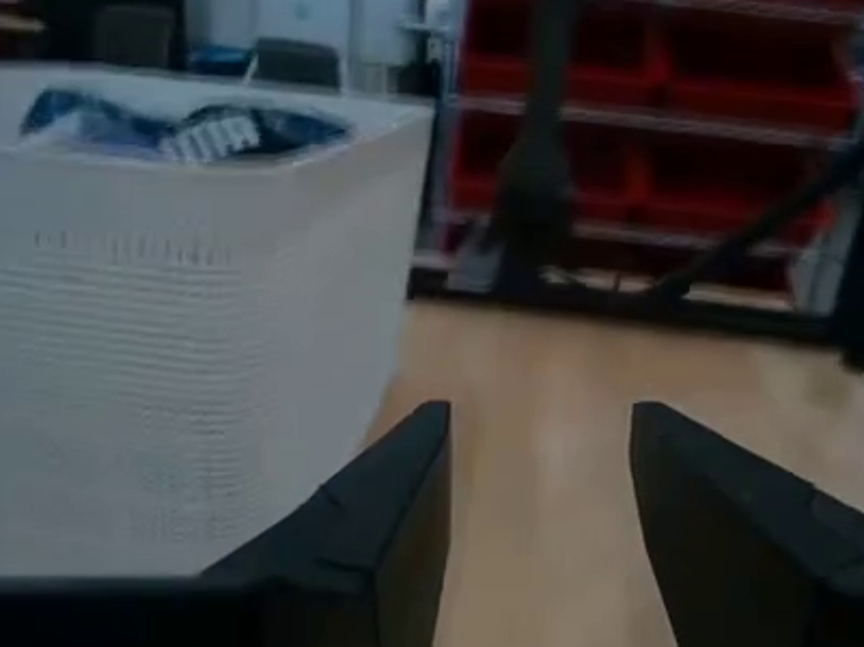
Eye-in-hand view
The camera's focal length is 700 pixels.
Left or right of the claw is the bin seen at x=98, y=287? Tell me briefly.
The bin seen at x=98, y=287? left.
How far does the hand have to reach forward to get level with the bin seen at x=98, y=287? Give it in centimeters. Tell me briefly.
Around 10.7 centimeters to go.
